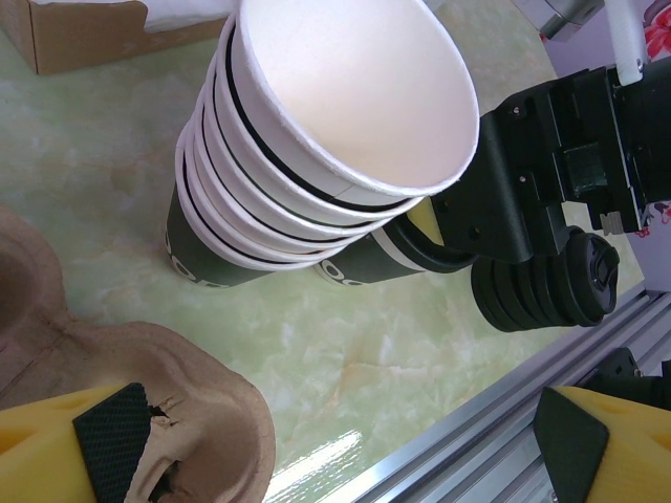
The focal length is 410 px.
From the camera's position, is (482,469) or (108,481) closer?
(108,481)

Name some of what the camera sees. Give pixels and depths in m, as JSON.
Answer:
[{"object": "brown pulp cup carrier", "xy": [157, 378], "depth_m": 0.185}]

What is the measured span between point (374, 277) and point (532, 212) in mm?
137

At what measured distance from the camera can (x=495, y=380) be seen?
0.390 meters

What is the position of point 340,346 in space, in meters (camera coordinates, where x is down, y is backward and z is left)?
(0.073, -0.314, -0.004)

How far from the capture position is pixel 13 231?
16.0 cm

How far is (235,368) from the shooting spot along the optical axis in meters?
0.270

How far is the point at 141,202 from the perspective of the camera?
0.268 metres

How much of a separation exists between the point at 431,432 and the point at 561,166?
0.257 m

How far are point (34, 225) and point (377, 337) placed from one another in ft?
0.806

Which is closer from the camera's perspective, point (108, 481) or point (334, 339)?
point (108, 481)

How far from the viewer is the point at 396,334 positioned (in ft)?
1.130

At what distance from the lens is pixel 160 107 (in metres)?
0.293

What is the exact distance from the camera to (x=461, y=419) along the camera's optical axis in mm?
358

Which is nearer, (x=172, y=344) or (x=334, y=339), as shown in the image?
(x=172, y=344)

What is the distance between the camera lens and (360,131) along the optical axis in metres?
0.191

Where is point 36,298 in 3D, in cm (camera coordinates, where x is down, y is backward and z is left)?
(1.9, -16.2, 11.9)

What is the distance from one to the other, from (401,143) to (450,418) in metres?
0.269
